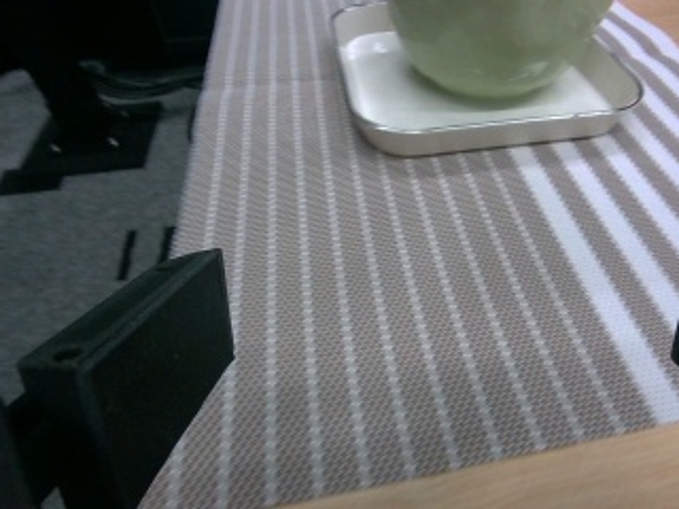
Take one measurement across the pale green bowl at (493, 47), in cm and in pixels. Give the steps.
Physical size ≈ 9.1 cm
Opposite edges: (404, 48), (584, 48)
Size in the image = 584 - 404 = 180 px
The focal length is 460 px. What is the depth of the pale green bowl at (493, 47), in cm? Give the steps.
Depth = focal length × physical size / size in the image = 460 × 9.1 / 180 = 23.3 cm
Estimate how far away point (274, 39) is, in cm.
30.7
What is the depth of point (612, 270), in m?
0.18
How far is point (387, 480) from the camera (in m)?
0.13
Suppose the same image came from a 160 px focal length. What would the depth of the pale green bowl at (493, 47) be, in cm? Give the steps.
Depth = focal length × physical size / size in the image = 160 × 9.1 / 180 = 8.1 cm
